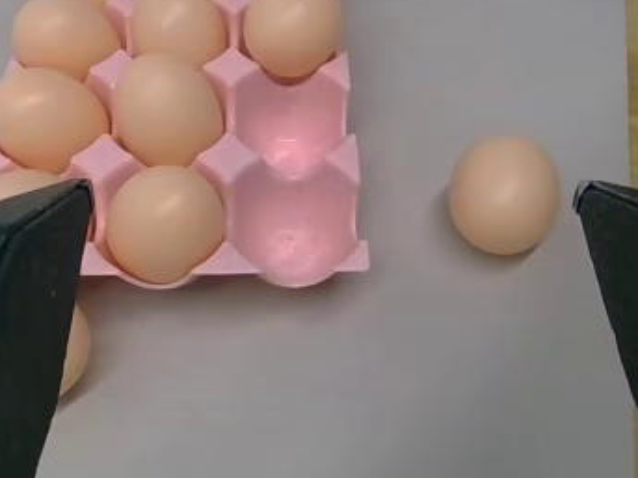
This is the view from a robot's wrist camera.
Q1. How much distance separates the camera from the point at (583, 121)? No need to be exact. Reply in plain English.
A1. Relative to the camera, the point at (583, 121) sits at a depth of 32 centimeters.

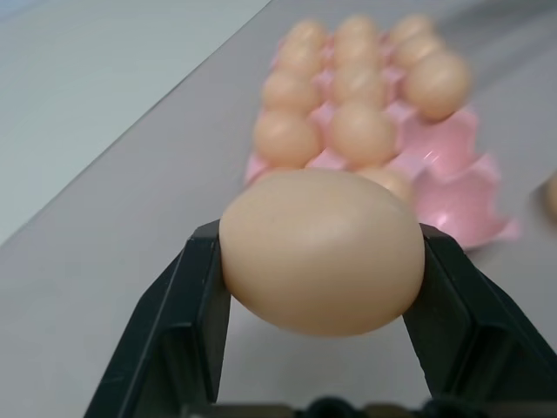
Q2. How much distance separates the camera from the point at (228, 255)? No need to be exact. Reply in plain English.
A2. Relative to the camera, the point at (228, 255) sits at a depth of 8 centimeters.

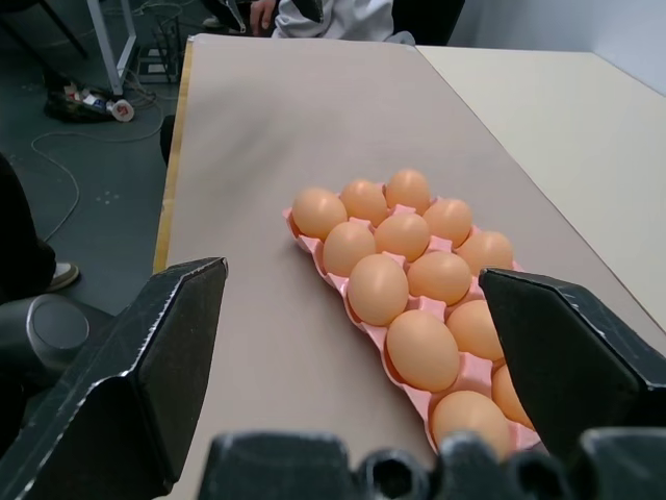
Q3. How much distance separates the camera from the point at (341, 251)? No need to be exact. Reply in plain English.
A3. Relative to the camera, the point at (341, 251) sits at a depth of 29 centimeters.

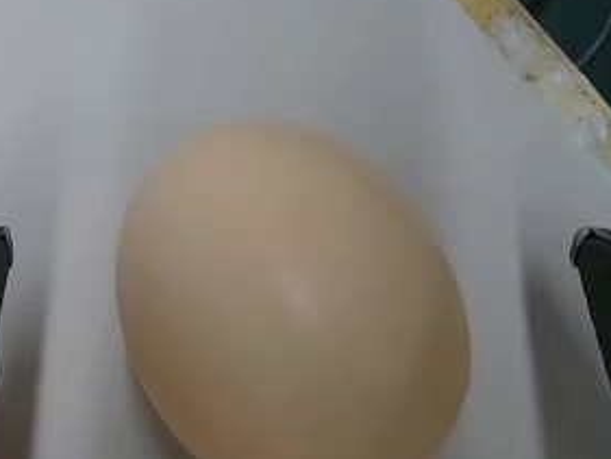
Q4. How much distance separates the camera from the point at (61, 185)? No need to be exact. Reply in plain English.
A4. Relative to the camera, the point at (61, 185) sits at a depth of 13 centimeters.

